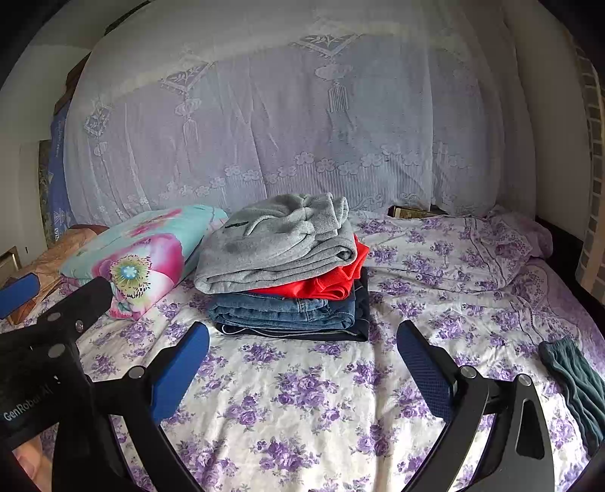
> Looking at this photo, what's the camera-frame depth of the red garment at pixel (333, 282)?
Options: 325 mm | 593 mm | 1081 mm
325 mm
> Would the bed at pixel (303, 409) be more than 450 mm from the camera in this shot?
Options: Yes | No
No
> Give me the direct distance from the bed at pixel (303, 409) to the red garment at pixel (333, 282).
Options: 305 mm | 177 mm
177 mm
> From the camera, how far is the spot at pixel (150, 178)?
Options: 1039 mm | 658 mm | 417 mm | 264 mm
658 mm
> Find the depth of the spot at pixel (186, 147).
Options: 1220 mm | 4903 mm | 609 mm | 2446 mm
609 mm
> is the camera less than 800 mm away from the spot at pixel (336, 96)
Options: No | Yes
Yes
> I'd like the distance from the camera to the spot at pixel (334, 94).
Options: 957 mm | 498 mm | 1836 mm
498 mm
